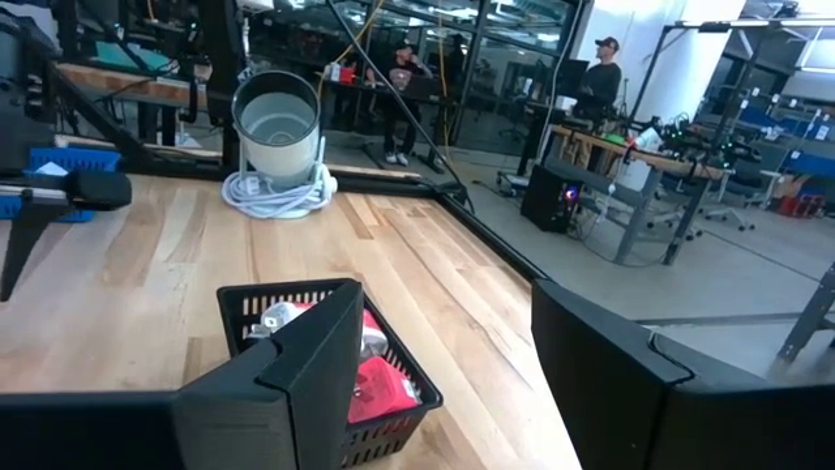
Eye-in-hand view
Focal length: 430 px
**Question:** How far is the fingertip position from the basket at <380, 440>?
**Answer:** 0.185 metres

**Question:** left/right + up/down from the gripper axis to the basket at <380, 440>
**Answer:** 0.033 metres left; 0.152 metres down

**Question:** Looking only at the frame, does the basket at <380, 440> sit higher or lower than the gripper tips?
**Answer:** lower

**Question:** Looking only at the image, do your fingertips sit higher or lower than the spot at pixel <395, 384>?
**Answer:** higher

